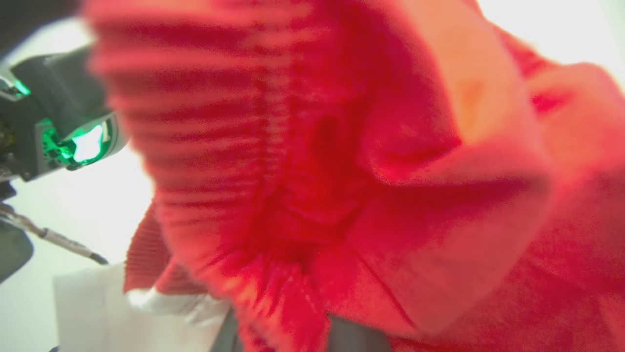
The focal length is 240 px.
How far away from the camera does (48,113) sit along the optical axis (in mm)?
114

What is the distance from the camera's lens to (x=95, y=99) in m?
0.12
